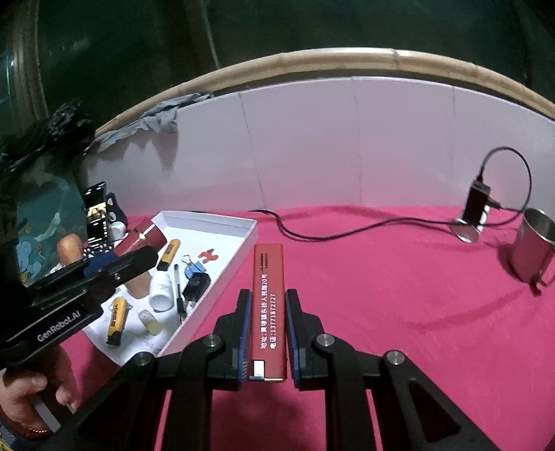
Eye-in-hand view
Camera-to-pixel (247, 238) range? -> 36.1 centimetres.
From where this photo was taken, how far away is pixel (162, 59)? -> 46.6 centimetres.
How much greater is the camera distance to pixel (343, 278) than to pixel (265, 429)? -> 14.7 centimetres.
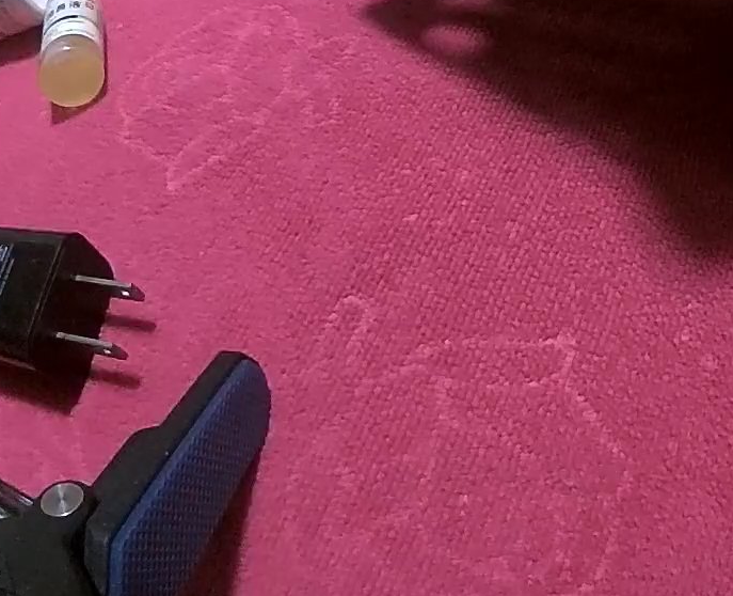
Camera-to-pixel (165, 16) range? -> 18.8 centimetres.
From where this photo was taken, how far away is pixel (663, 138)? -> 13.2 centimetres.
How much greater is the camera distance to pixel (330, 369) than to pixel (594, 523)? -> 2.3 centimetres.
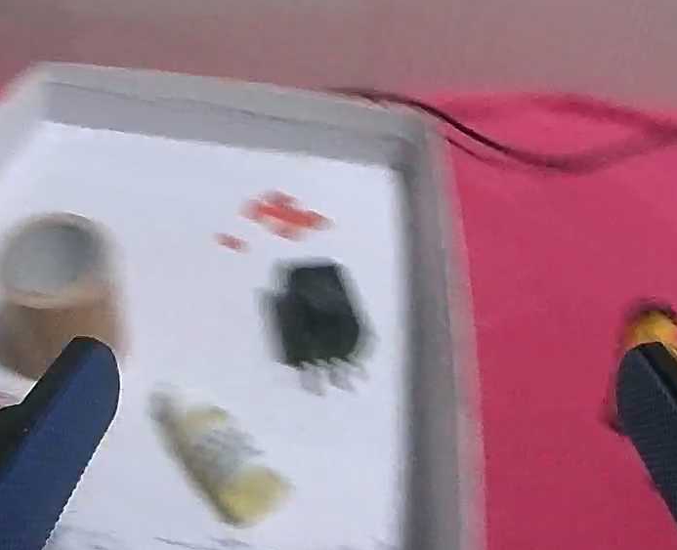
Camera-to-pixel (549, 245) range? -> 32.6 centimetres.
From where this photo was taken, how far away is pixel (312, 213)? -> 32.3 centimetres.
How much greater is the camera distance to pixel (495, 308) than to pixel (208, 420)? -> 8.4 centimetres.
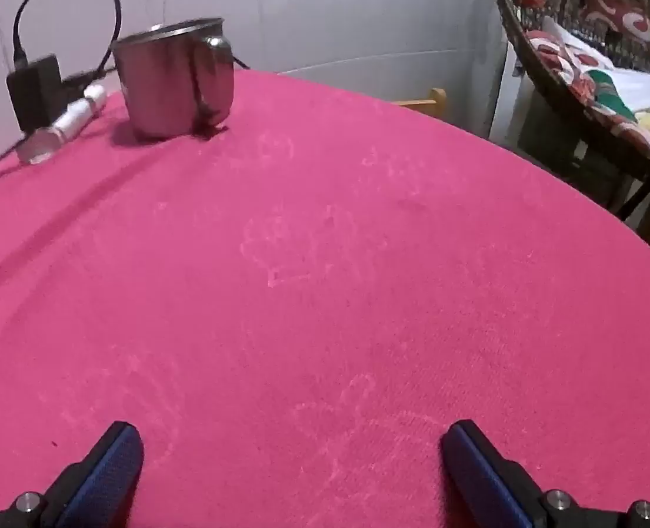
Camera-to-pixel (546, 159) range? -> 156.6 centimetres.
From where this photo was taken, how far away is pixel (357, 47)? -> 71.9 centimetres.
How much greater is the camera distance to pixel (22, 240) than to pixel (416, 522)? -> 8.4 centimetres.
